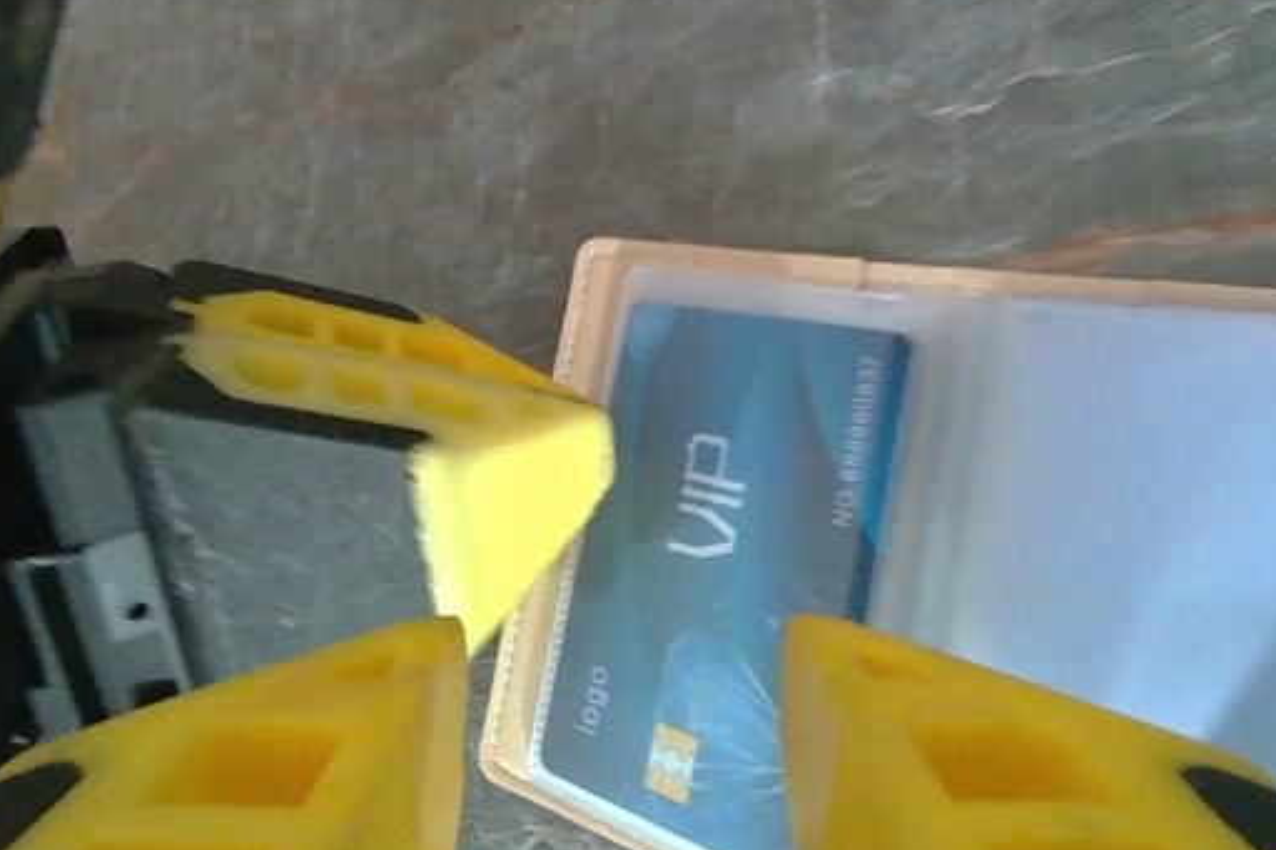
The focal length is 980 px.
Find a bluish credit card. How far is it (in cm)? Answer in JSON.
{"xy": [738, 522], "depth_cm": 16.2}
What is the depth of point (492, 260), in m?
0.220
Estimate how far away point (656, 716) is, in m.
0.164
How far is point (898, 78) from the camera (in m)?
0.171
